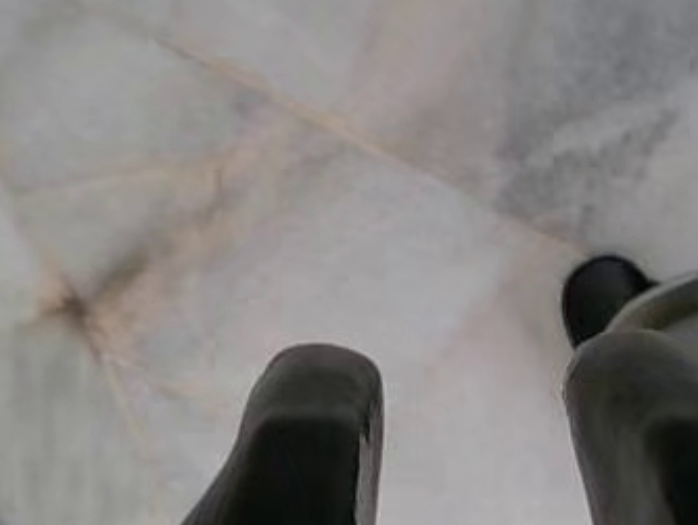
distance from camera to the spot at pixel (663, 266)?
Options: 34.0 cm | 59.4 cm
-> 59.4 cm
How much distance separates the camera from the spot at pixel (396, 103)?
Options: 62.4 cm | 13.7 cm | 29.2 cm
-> 62.4 cm
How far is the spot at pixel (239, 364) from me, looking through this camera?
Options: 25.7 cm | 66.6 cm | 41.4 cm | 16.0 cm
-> 66.6 cm
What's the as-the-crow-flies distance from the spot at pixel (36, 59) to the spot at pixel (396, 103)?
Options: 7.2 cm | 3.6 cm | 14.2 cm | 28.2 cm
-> 28.2 cm
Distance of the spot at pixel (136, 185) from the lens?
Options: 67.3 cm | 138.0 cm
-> 67.3 cm
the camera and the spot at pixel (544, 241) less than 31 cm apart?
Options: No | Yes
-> No
